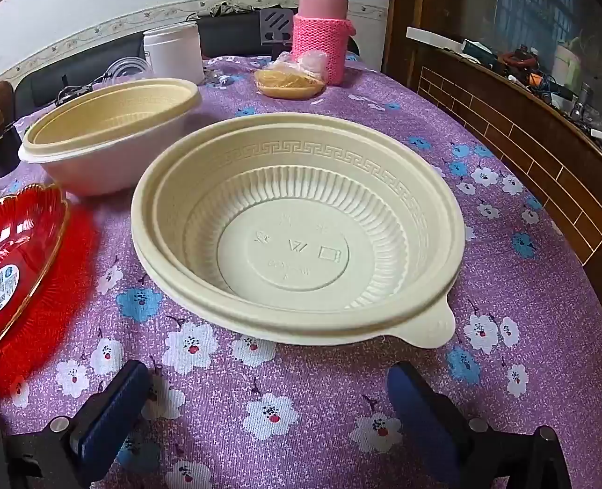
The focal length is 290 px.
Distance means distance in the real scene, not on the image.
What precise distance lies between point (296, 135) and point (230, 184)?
0.05 metres

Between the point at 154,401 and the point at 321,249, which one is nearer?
the point at 154,401

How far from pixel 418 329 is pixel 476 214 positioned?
0.16 m

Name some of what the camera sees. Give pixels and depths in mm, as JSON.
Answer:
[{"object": "lidded cream bowl", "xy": [109, 135], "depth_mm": 127}, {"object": "pink-sleeved flask", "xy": [322, 36], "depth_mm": 308}, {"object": "ribbed cream bowl", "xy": [296, 228], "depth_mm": 161}, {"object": "white jar", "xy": [173, 53], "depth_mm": 305}]

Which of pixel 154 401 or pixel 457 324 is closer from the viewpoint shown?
pixel 154 401

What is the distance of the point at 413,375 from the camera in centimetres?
9.0

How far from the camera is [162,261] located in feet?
0.27

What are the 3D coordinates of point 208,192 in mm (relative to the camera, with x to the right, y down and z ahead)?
(-50, -29, 151)

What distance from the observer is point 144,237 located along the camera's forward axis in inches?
3.64

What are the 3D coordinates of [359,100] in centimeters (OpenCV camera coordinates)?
(7.4, -17.5, 31.3)

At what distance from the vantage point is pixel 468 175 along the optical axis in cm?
22.4

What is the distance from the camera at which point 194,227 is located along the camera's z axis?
139 mm

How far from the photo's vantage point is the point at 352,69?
0.41 meters

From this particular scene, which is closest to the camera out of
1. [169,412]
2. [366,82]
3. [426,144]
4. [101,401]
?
[101,401]

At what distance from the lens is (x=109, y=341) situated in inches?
4.13

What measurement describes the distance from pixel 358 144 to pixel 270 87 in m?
0.21

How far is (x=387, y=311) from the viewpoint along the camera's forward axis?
7.8 cm

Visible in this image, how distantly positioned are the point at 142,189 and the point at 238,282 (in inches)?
2.47
